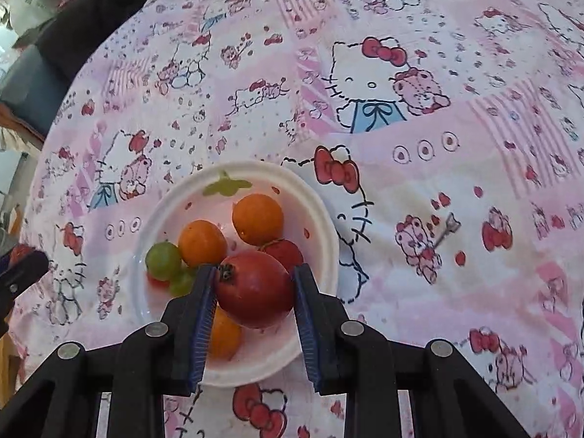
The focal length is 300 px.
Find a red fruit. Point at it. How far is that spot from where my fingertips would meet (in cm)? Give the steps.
Where the fingertips would meet: at (256, 279), depth ≈ 12.9 cm
Red fruit: at (254, 289), depth ≈ 10.3 cm
Forward = object depth - fingertip depth = 10.3 - 12.9 = -2.6 cm
Right of the fingertips ≈ -0.1 cm
Down from the fingertips ≈ -0.4 cm
Distance = √(forward² + right² + down²) = √((-2.6)² + (-0.1)² + (-0.4)²) = 2.6 cm
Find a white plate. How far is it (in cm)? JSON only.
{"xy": [267, 351], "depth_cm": 20.7}
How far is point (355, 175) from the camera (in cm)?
22.9
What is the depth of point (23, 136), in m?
0.467
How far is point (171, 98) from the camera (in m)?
0.401
